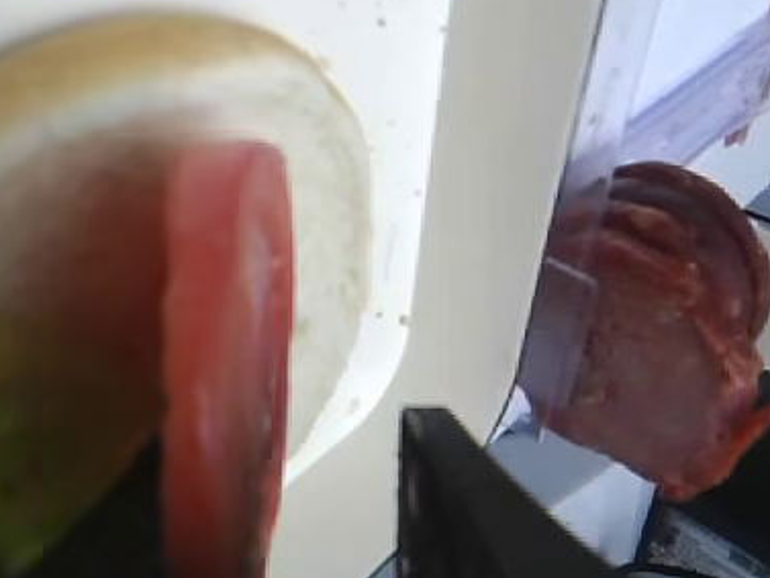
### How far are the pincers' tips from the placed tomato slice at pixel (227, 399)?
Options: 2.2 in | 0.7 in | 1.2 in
1.2 in

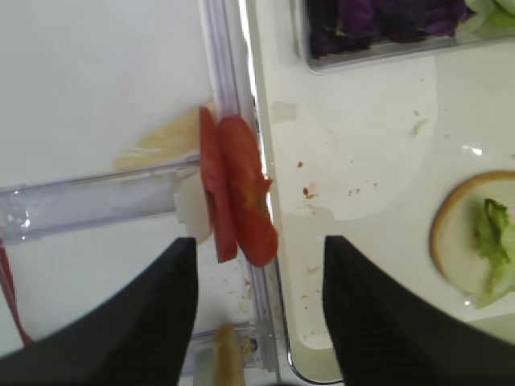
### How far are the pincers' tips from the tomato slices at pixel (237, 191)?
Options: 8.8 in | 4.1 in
4.1 in

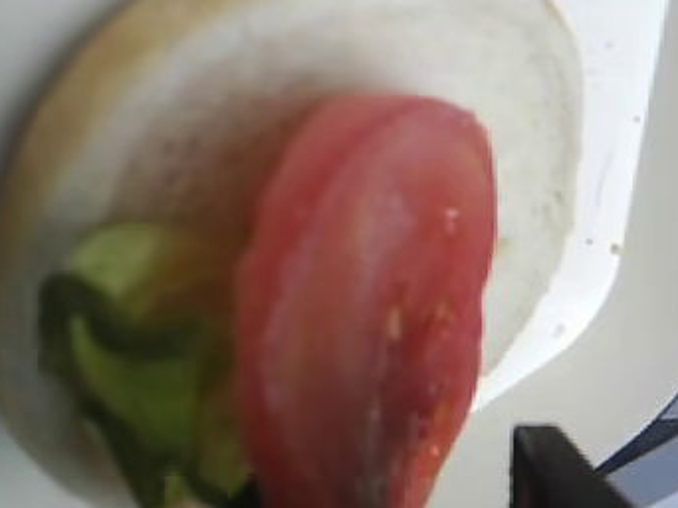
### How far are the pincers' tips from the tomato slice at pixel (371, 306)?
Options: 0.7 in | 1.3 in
1.3 in

